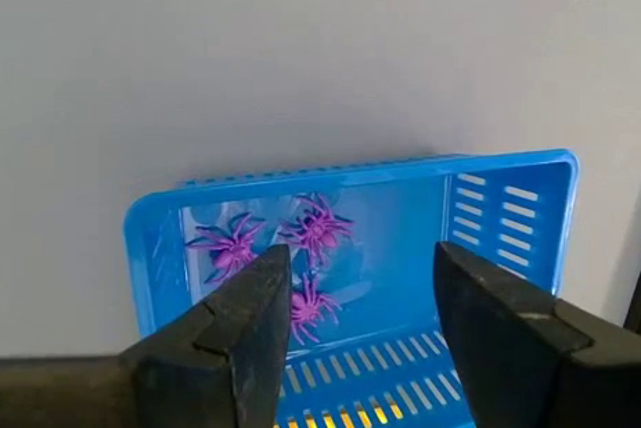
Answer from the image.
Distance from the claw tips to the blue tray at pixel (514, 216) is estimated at 10 cm.
